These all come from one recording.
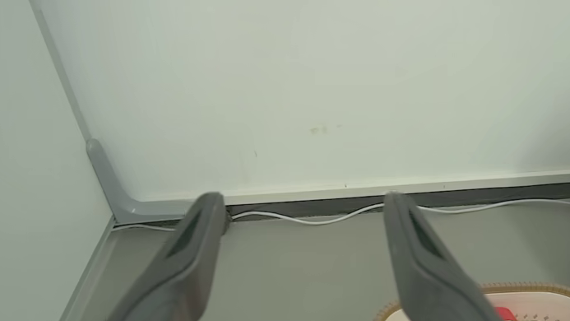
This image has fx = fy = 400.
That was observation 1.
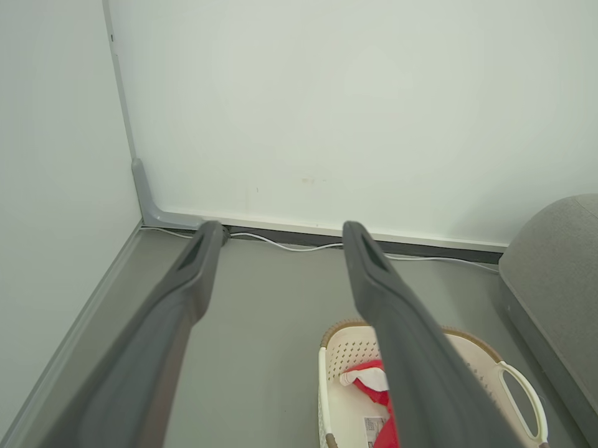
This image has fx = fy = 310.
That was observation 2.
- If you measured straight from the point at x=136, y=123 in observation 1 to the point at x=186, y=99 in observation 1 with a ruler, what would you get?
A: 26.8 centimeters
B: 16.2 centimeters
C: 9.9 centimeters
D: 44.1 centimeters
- C: 9.9 centimeters
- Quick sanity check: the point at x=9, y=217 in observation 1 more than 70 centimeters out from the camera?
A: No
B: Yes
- A: No
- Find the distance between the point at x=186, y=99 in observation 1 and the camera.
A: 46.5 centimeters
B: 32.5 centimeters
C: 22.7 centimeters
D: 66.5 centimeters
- D: 66.5 centimeters
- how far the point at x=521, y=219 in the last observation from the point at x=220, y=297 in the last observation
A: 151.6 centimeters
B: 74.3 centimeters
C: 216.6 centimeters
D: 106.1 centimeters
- B: 74.3 centimeters
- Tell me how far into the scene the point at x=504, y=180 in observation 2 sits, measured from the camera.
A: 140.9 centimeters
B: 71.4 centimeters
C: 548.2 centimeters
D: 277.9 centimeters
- B: 71.4 centimeters
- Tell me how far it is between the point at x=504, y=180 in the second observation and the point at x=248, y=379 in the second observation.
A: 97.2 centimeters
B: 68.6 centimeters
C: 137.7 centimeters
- B: 68.6 centimeters
